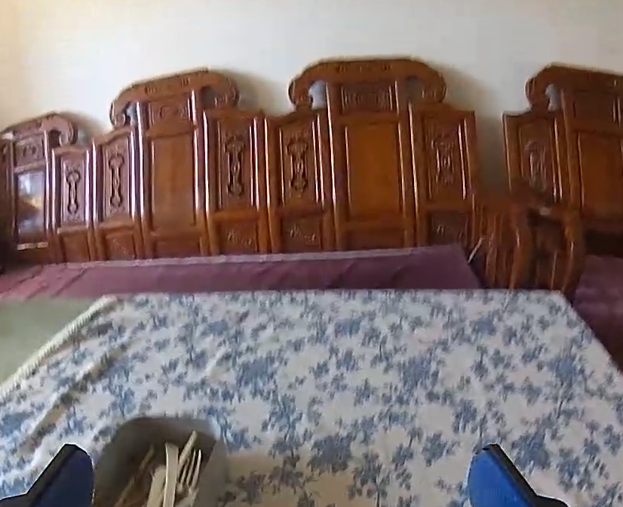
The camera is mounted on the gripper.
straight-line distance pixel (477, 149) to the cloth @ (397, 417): 1160 mm
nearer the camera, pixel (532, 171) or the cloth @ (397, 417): the cloth @ (397, 417)
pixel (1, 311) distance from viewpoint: 976 mm
